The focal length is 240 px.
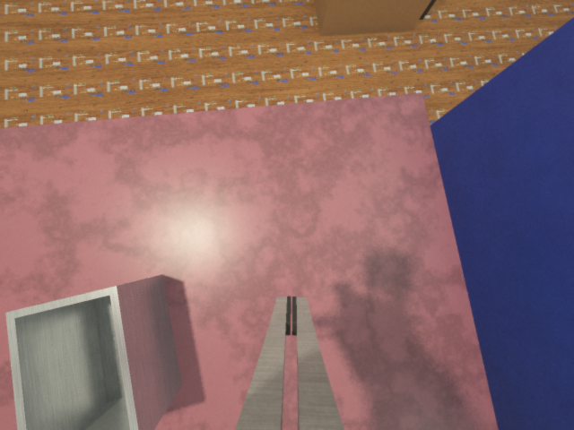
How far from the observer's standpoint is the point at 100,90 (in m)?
1.18

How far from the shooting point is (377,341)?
29.1 cm

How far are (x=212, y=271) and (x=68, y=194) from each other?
0.626 feet

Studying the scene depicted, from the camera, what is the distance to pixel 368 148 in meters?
0.32

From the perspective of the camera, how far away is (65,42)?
1.20 m

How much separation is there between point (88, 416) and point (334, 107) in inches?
16.98

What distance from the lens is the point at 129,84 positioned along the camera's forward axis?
1.19 metres

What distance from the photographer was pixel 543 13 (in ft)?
4.78

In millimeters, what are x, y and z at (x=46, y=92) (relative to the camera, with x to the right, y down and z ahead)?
(-1142, -581, 1156)

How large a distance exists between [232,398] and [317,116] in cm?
35.5

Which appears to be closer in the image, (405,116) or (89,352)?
(89,352)

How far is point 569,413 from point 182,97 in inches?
59.35

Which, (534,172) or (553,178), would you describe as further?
(534,172)

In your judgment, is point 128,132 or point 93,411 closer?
point 93,411

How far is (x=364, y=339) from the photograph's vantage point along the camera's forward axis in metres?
0.29

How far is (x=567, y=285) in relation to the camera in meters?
0.29

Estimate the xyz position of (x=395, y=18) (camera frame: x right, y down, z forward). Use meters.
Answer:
(0.562, -1.023, 1.266)
